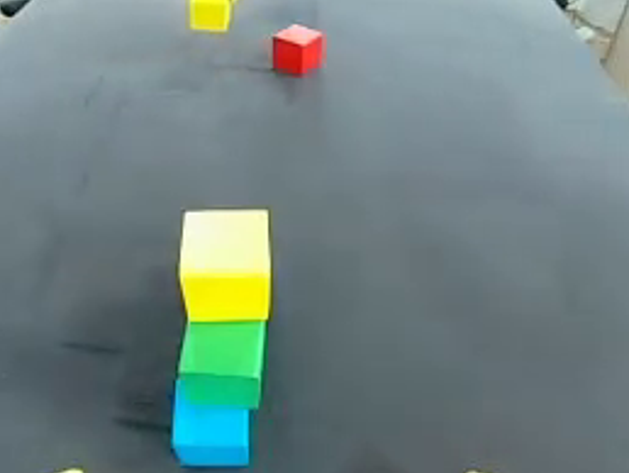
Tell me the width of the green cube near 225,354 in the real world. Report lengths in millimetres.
About 30 millimetres.
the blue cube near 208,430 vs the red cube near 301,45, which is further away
The red cube.
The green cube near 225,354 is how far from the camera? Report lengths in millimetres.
About 188 millimetres.
